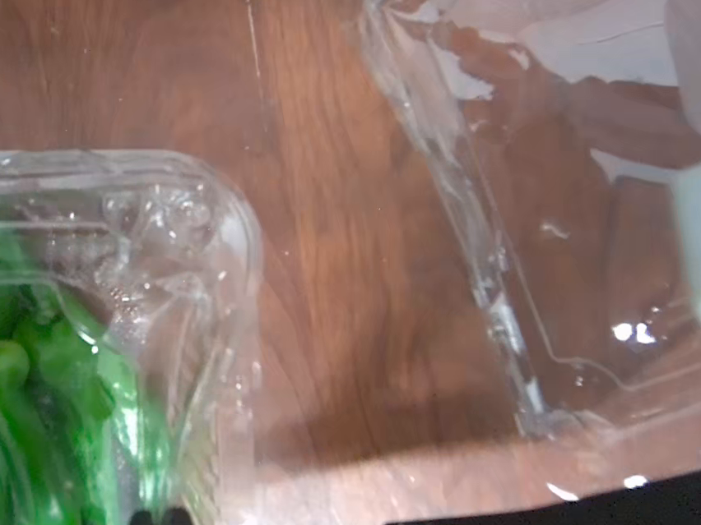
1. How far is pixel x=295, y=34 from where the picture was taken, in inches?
6.5 inches
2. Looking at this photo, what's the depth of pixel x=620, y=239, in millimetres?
211 millimetres
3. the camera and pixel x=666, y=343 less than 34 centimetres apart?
yep
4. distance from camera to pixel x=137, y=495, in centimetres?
13.2 centimetres
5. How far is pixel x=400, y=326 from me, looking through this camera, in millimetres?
187 millimetres
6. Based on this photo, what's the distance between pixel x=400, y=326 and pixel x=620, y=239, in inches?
3.0 inches
